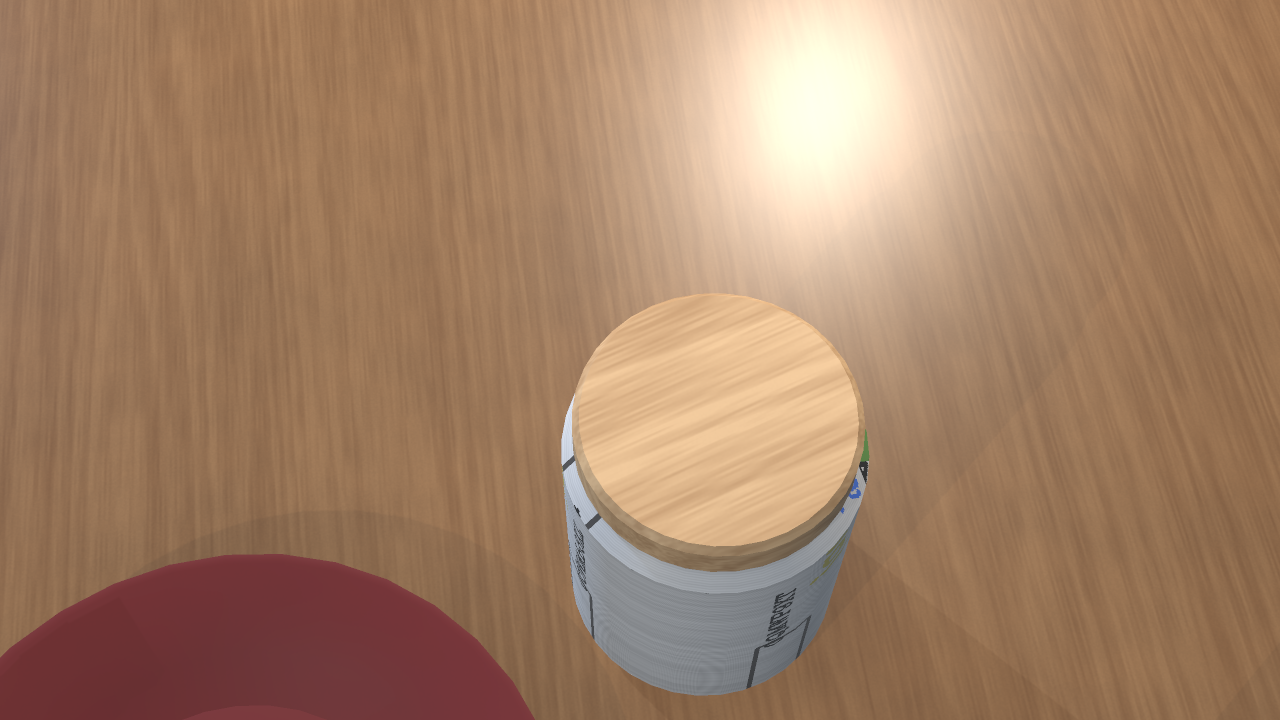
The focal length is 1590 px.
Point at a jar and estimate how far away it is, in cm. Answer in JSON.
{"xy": [711, 490], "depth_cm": 41.8}
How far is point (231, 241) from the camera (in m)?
0.594
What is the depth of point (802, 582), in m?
0.438
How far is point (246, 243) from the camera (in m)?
0.594
